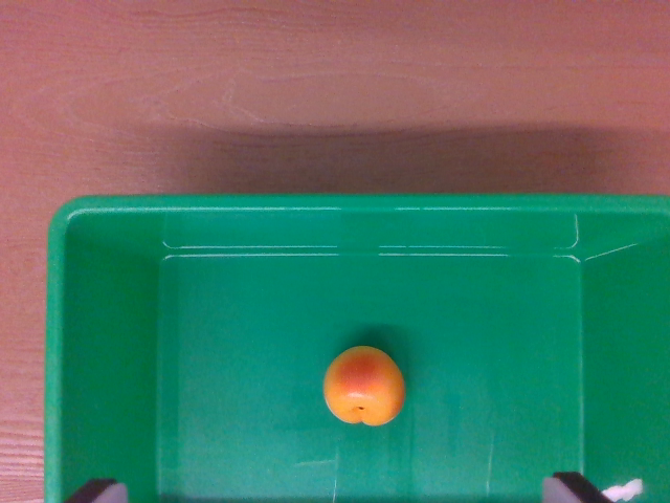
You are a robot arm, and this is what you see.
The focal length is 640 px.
From the camera's view, to reach the green bin @ <105, 346>, which way must the single fruit @ <364, 386> travel horizontally? Answer: left
Is the single fruit @ <364, 386> too big across to fit between gripper fingers set to 7.6 cm? True or false? Answer: false
